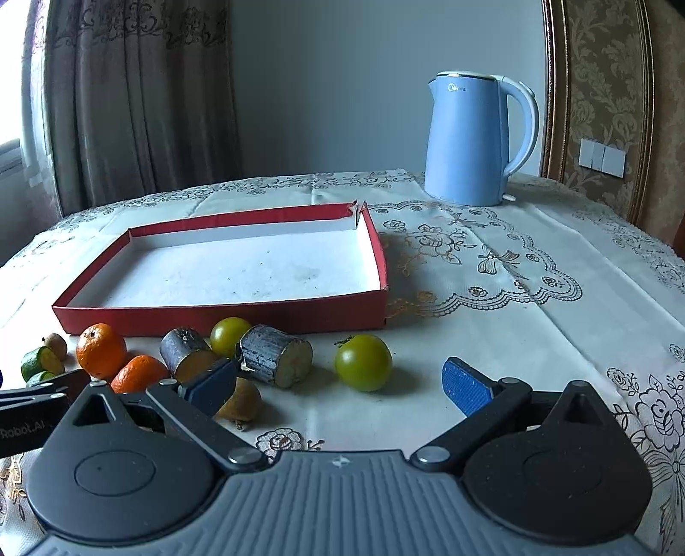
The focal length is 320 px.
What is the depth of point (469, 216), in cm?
45.4
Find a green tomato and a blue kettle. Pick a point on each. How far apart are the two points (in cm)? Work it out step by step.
Green tomato: pixel (362, 359), depth ≈ 18.1 cm
Blue kettle: pixel (469, 167), depth ≈ 47.1 cm
Gap across the image ≈ 31.0 cm
Depth gap = 47.1 - 18.1 = 29.0 cm
Straight-line distance = √(gap across the image² + depth gap²) = √(31.0² + 29.0²) = 42.4 cm
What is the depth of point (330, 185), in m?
0.592
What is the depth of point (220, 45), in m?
1.025
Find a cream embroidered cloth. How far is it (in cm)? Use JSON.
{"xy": [540, 288], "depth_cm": 28.4}
